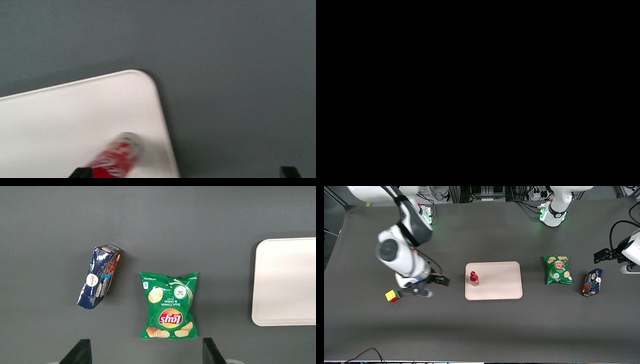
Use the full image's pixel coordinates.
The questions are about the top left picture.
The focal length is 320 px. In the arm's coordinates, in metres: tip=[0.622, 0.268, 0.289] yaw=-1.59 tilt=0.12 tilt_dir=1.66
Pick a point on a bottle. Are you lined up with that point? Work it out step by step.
Bottle: pixel (113, 167)
Where the gripper would land: (222, 71)
Gap right in the picture ~ -0.128 m
Gap up in the picture ~ -0.104 m
Picture right, in the arm's axes = (cos(yaw), sin(yaw)) = (cos(-1.59), sin(-1.59)) = (-0.019, -1.000)
Picture up, in the arm's axes = (-sin(yaw), cos(yaw)) = (1.000, -0.019)
Move = gap right * picture right + gap up * picture up = -0.128 * (-0.019, -1.000) + (-0.104) * (1.000, -0.019) = (-0.102, 0.130) m
Goal = tip + move = (0.622, 0.268) + (-0.102, 0.130) = (0.520, 0.398) m
Length of the move = sqrt((-0.102)**2 + 0.130**2) = 0.165 m
Lined up (within 0.02 m)? 0.165 >= 0.02, so no
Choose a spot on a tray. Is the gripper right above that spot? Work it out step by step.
Tray: pixel (18, 129)
Where the gripper would land: (222, 71)
Gap right in the picture ~ -0.324 m
Gap up in the picture ~ -0.092 m
Picture right, in the arm's axes = (cos(yaw), sin(yaw)) = (cos(-1.59), sin(-1.59)) = (-0.019, -1.000)
Picture up, in the arm's axes = (-sin(yaw), cos(yaw)) = (1.000, -0.019)
Move = gap right * picture right + gap up * picture up = -0.324 * (-0.019, -1.000) + (-0.092) * (1.000, -0.019) = (-0.086, 0.326) m
Goal = tip + move = (0.622, 0.268) + (-0.086, 0.326) = (0.536, 0.594) m
Length of the move = sqrt((-0.086)**2 + 0.326**2) = 0.337 m
Lined up (within 0.02 m)? 0.337 >= 0.02, so no
